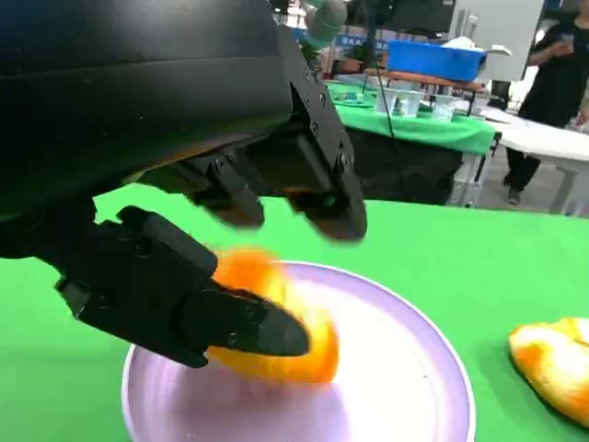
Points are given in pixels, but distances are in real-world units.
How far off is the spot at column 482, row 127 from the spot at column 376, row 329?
The distance is about 759 mm.
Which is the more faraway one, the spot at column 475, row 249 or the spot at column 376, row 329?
The spot at column 475, row 249, by depth.
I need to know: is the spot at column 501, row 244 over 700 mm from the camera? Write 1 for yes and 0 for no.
0
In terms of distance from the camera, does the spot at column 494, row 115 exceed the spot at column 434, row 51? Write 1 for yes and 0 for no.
1
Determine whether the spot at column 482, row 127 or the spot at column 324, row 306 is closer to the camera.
It's the spot at column 324, row 306.
